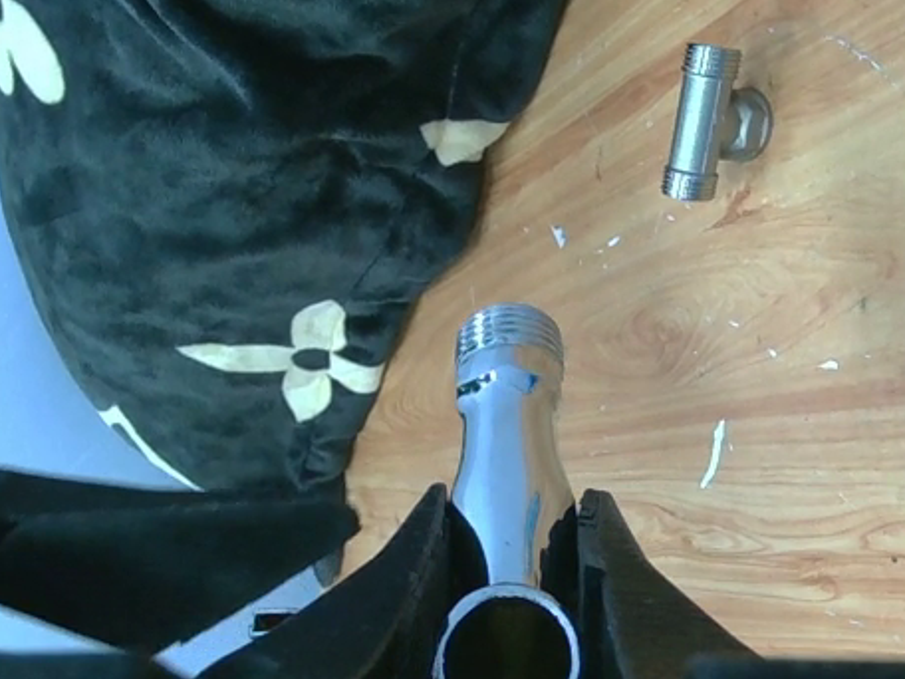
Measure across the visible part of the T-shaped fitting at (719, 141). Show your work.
True size ≈ 4.9 cm
Edges: (710, 197), (735, 50)
Size in pixels = √((735 − 710)² + (197 − 50)²) = 149 px
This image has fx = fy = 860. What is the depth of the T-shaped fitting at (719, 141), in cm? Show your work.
Distance from the camera = focal length × true size ÷ size in pixels = 860 × 4.9 ÷ 149 = 28.3 cm
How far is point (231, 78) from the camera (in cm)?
35.8
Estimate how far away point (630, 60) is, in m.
0.36
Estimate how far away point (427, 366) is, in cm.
55.2
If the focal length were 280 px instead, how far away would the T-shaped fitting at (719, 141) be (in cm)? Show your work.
Distance from the camera = focal length × true size ÷ size in pixels = 280 × 4.9 ÷ 149 = 9.2 cm
